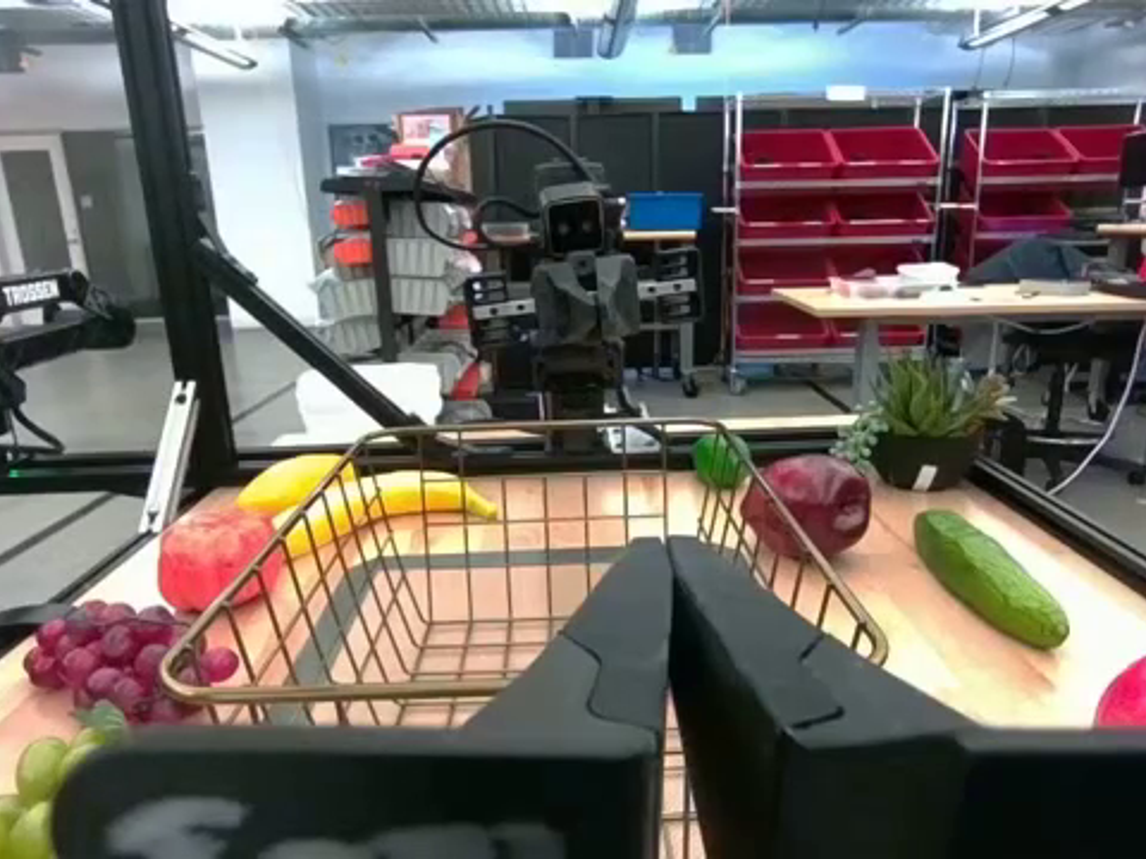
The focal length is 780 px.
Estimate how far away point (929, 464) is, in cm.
67.1
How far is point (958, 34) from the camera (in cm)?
477.2
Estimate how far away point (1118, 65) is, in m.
4.663
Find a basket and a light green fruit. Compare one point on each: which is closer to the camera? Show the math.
Basket: at (404, 619), depth ≈ 49.0 cm
Light green fruit: at (44, 755), depth ≈ 29.0 cm
Depths: 29.0 < 49.0
Closer to the camera: light green fruit
